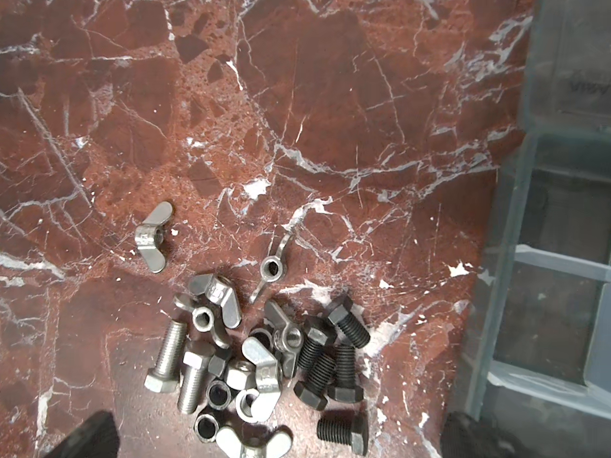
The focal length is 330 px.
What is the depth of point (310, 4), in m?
0.261
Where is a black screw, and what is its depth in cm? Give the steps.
Position in the image: (347, 432)
Edges: (316, 434), (368, 434)
Span in pixels = 368 − 316 = 52 px
Physical span ≈ 3.6 cm
Distance = focal length × physical span / span in pixels = 330 × 3.6 / 52 = 22.8 cm
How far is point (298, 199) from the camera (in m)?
0.256
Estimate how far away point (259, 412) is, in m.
0.237
